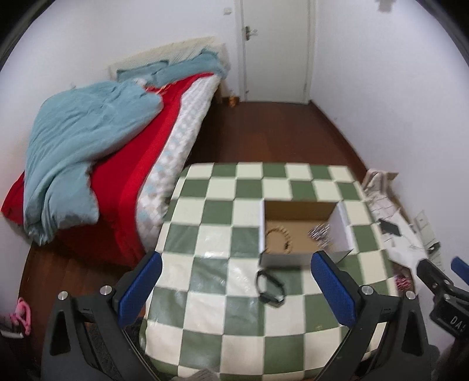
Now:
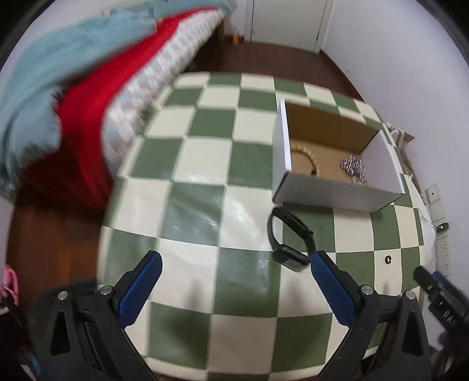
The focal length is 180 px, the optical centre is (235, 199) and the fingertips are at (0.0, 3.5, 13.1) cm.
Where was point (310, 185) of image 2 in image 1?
[280, 257]
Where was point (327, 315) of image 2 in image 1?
[300, 336]
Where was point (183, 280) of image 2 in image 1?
[204, 315]
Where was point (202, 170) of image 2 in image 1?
[213, 248]
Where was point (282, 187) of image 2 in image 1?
[262, 259]
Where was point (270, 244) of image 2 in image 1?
[257, 293]
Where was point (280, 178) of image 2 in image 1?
[260, 255]
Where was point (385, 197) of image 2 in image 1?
[339, 254]
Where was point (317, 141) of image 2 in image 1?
[291, 218]
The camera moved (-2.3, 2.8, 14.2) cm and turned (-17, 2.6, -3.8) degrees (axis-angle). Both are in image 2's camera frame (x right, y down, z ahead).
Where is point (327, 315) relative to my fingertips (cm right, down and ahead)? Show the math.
Match in image 1: (300, 336)
Lens distortion: too large to triangulate
Estimated depth ≈ 16.8 cm
Right of the camera ≈ 11.4 cm
Down from the camera ≈ 14.5 cm
From the fingertips = (right, down, depth) − fingertips = (11.4, 14.5, 16.8) − (0.0, 3.5, 13.1) = (11.4, 11.0, 3.7) cm
Between the fingers? no
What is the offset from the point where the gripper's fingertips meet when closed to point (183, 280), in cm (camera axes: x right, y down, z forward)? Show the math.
Match in image 1: (204, 315)
Lens distortion: too large to triangulate
Estimated depth ≈ 18.5 cm
Right of the camera ≈ -6.0 cm
Down from the camera ≈ 9.2 cm
From the fingertips = (right, down, depth) − fingertips = (-6.0, 9.2, 18.5) − (0.0, 3.5, 13.1) = (-6.0, 5.7, 5.4) cm
Between the fingers? no
